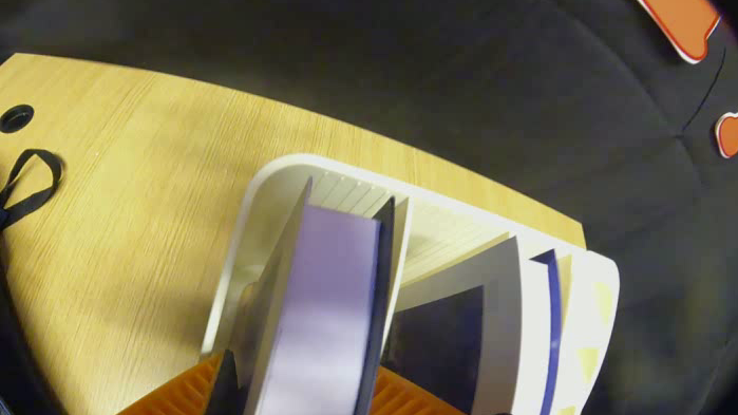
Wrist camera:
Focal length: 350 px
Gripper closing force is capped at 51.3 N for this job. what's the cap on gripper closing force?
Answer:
51.3 N
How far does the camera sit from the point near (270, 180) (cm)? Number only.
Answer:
16.0
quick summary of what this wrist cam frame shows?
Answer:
Orange gripper fingers are around a purple-spined book or binder in a white bin of upright books on a light wood table, with a dark surface behind.
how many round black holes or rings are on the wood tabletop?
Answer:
One
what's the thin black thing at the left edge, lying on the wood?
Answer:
A looped black strap or cord
